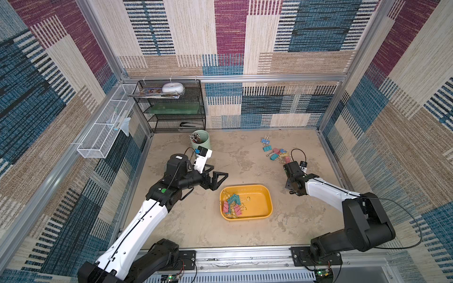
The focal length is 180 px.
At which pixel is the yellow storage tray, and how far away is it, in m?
(259, 206), 0.891 m
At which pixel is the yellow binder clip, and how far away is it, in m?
(233, 215), 0.847 m
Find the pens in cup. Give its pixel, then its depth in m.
(195, 137), 0.954 m
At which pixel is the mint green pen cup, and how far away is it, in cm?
(204, 142), 96.3 cm
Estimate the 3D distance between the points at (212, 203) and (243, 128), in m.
0.587
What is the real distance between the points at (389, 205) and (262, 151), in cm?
62.7
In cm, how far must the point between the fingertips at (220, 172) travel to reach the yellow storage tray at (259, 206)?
31.6
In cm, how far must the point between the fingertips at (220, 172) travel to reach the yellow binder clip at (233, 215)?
25.9
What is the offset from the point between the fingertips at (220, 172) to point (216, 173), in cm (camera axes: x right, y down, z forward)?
-1.0, -0.8, -10.1
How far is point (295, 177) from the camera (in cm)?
73.0
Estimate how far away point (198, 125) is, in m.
1.102
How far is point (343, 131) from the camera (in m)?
1.033
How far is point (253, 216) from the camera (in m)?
0.837
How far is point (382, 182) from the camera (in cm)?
77.6
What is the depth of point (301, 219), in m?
0.856
